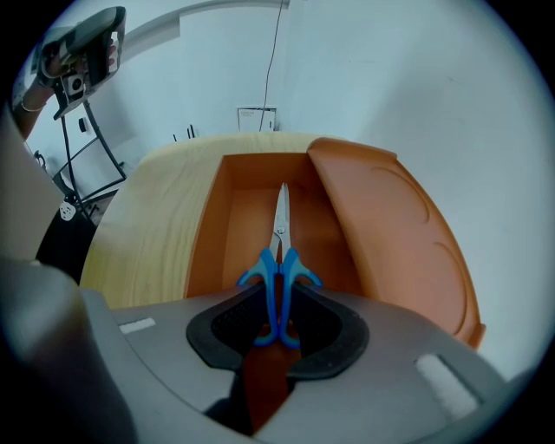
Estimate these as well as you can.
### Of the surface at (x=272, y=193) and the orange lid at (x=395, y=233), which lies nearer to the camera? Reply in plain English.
In this photo, of the surface at (x=272, y=193) and the orange lid at (x=395, y=233), the one closer to the camera is the orange lid at (x=395, y=233).

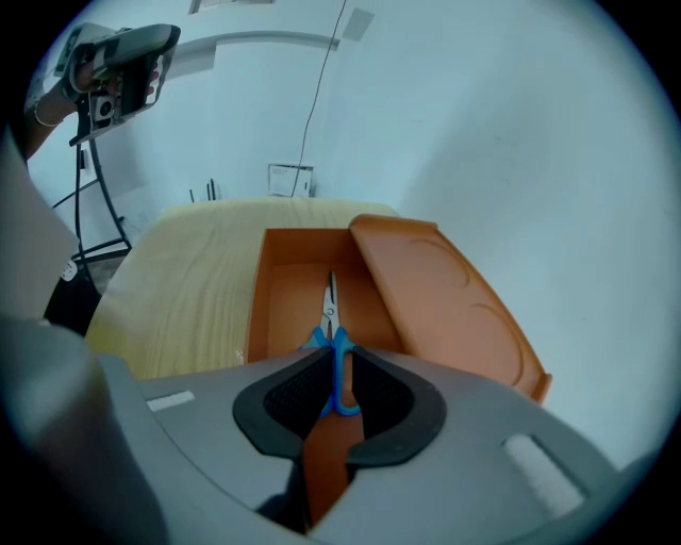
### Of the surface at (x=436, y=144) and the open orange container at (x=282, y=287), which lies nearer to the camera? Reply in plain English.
In this photo, of the surface at (x=436, y=144) and the open orange container at (x=282, y=287), the one closer to the camera is the open orange container at (x=282, y=287).

